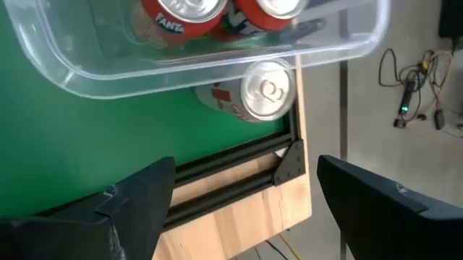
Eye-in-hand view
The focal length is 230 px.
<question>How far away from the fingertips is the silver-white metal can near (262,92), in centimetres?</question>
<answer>approximately 9.9 centimetres</answer>
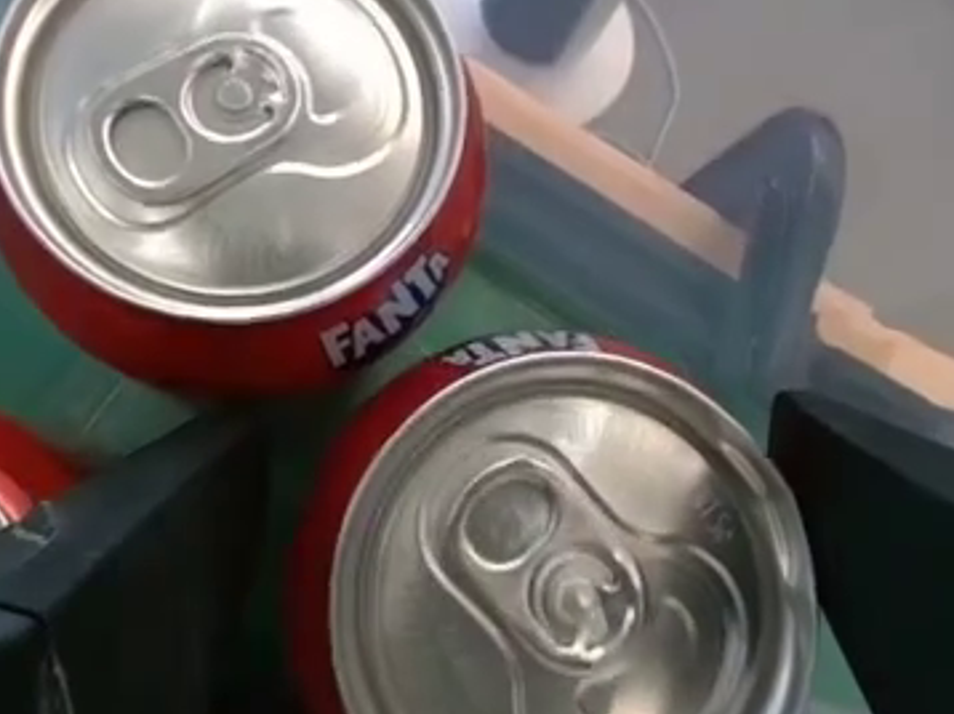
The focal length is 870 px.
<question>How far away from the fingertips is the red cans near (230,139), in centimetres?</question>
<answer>approximately 5.3 centimetres</answer>
